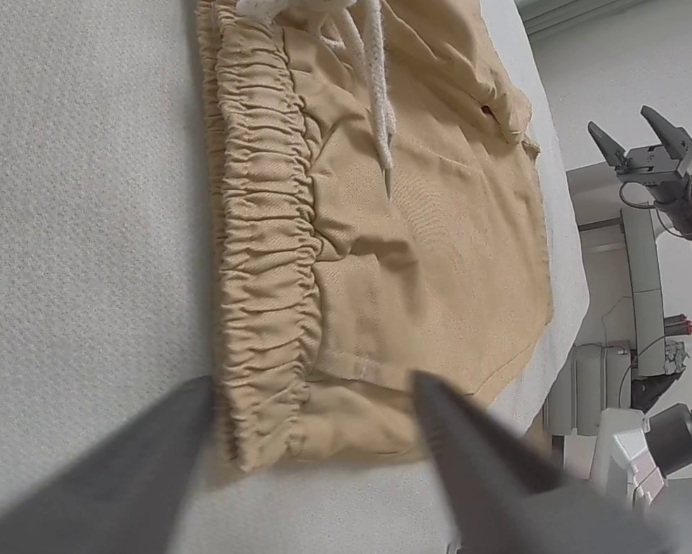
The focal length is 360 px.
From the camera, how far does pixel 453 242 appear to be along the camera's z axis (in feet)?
0.77

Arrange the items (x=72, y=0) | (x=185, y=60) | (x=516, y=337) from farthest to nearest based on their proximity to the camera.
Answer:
1. (x=516, y=337)
2. (x=185, y=60)
3. (x=72, y=0)

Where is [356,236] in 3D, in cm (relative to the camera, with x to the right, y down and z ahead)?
(0.4, -1.3, 12.1)

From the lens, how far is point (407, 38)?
0.543 ft

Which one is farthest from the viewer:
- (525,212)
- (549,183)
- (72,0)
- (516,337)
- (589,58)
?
(589,58)

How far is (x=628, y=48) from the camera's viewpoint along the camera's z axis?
4.555ft

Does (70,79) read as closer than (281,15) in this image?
Yes

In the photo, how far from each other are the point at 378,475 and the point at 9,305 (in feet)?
0.50

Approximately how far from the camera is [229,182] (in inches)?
3.66

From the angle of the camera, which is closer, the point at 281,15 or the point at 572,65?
the point at 281,15

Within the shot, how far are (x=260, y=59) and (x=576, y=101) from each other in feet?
7.04

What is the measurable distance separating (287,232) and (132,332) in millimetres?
51

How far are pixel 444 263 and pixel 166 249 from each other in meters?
0.17

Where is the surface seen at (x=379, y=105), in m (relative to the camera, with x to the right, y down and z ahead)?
(0.014, -0.064, 0.128)

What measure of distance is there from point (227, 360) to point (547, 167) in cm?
70.0

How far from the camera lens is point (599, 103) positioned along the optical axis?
5.109ft

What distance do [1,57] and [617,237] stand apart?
2.78 m

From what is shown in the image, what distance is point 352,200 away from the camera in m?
0.13

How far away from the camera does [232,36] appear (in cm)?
9.3

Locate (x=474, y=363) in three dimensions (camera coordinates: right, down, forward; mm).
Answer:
(85, 59, 242)

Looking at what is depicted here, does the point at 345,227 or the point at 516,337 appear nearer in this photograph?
the point at 345,227

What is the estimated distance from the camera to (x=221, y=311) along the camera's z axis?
0.303 ft

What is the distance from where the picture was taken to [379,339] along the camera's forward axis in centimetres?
12.9
